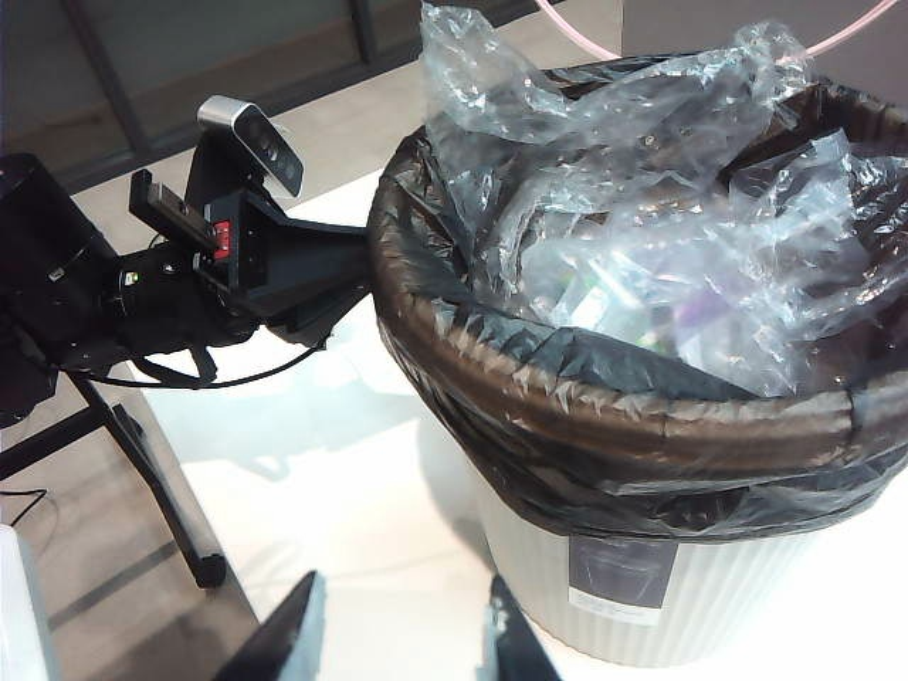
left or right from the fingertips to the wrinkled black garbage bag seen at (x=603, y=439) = Right
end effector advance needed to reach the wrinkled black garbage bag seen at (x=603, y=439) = 83 mm
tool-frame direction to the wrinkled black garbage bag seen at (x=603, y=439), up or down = Down
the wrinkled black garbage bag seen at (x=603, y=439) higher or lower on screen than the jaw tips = Higher
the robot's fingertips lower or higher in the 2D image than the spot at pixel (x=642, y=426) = Lower
